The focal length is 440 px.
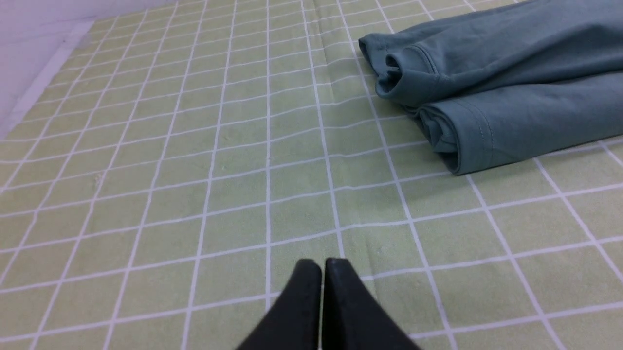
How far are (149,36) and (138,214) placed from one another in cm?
36.2

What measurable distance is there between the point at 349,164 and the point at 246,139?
100mm

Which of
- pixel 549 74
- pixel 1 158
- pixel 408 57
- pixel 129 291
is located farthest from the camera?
pixel 1 158

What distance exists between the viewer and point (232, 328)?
0.245 m

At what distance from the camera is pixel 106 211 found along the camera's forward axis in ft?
1.109

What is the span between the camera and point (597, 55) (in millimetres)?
316

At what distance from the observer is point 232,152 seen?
1.211 ft

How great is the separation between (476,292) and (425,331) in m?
0.037

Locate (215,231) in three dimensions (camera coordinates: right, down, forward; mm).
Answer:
(-68, 35, 303)

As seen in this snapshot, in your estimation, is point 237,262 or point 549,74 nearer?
point 237,262

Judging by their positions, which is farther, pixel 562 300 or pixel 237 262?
pixel 237 262

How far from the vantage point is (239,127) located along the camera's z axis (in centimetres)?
39.6

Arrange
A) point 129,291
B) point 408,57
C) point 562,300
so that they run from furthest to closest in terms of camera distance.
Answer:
point 408,57 → point 129,291 → point 562,300

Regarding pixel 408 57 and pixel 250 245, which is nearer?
pixel 250 245

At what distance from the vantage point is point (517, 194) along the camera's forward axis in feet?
0.932

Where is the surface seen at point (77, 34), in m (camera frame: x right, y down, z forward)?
(-0.351, -0.217, 0.655)

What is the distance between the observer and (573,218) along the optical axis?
0.864ft

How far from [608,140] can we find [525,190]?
7.8cm

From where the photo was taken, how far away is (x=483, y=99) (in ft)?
0.989

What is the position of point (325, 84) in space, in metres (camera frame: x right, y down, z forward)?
(0.011, -0.094, 0.427)

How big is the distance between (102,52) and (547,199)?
55.6 centimetres

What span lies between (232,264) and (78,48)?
19.28 inches

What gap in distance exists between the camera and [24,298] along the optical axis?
0.936 ft
